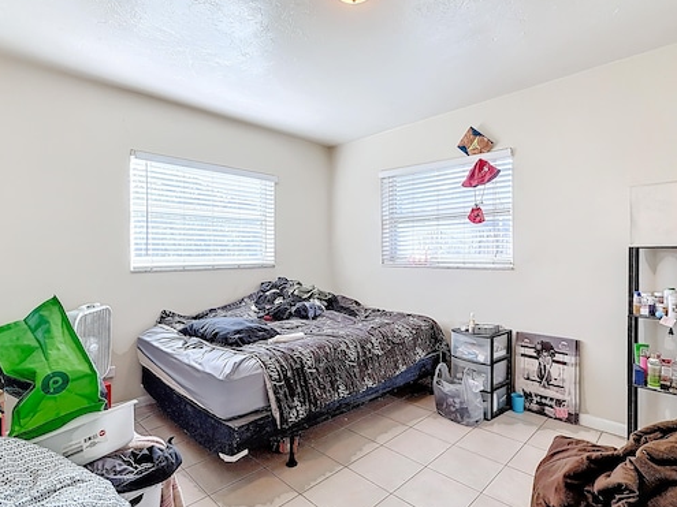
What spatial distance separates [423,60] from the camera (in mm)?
2436

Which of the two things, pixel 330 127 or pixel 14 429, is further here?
pixel 330 127

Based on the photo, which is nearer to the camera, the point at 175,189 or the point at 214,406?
the point at 214,406

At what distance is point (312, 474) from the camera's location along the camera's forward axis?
6.87ft

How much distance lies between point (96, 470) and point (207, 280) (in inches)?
91.7

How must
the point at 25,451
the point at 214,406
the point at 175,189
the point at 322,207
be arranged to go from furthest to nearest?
1. the point at 322,207
2. the point at 175,189
3. the point at 214,406
4. the point at 25,451

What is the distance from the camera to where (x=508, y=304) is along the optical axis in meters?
2.99

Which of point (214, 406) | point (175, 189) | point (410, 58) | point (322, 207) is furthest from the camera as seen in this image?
point (322, 207)

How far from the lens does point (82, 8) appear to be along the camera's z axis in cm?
195

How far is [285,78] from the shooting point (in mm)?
2698

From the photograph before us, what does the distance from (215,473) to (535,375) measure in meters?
2.35

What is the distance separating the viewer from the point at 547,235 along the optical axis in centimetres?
277

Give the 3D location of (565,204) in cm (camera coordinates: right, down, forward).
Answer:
(168, -36, 269)

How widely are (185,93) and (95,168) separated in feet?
2.95

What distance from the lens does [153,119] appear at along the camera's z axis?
3.13m

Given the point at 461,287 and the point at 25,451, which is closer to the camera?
the point at 25,451

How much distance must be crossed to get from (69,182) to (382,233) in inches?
107

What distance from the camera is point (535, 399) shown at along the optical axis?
9.24 feet

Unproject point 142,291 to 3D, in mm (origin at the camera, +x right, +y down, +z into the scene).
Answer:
(-1589, 314, 3072)

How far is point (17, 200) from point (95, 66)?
1042 mm

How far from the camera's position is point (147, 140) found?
3.10 m

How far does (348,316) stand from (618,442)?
220 centimetres

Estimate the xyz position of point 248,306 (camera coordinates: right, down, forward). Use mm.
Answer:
(-853, 510, 3561)
